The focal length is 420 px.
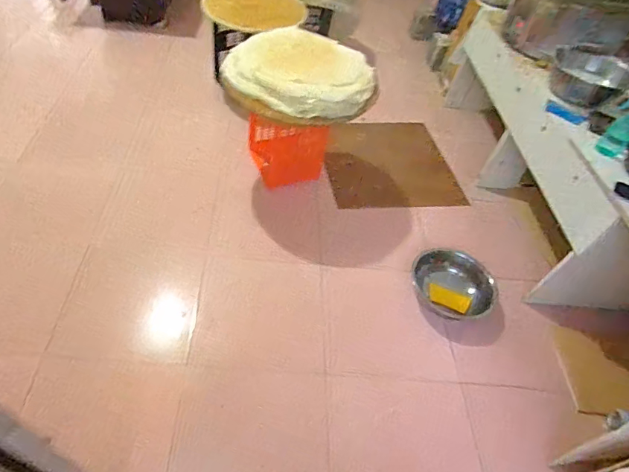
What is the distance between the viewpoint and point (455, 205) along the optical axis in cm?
216.8

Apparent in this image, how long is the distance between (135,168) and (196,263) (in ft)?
3.21

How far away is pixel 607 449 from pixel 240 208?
5.178ft

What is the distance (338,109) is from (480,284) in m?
0.88

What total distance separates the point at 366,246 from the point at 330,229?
19.8cm

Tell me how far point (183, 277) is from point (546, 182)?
4.967ft

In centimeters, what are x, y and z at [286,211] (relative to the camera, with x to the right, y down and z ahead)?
(-15.2, -12.0, 210.8)

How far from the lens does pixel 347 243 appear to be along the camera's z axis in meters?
2.12

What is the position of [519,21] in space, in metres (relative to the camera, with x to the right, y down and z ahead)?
(0.914, -0.967, 2.038)

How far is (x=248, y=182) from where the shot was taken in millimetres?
2143

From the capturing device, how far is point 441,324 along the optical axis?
5.685ft

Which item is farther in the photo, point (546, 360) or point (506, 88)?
point (506, 88)

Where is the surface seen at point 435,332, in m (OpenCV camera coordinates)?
(0.475, 0.387, 1.713)

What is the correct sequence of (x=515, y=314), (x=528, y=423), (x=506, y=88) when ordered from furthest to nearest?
1. (x=506, y=88)
2. (x=515, y=314)
3. (x=528, y=423)

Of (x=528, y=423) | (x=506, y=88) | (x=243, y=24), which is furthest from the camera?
(x=243, y=24)

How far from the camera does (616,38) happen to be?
188.9 centimetres

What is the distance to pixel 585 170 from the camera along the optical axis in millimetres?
1559

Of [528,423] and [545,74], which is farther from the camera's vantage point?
[545,74]

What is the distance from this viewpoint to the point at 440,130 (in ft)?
8.78

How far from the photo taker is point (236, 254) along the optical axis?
177.5cm

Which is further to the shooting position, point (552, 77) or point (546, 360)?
point (552, 77)

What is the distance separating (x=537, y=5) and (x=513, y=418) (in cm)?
174.6

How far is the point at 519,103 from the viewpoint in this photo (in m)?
2.03
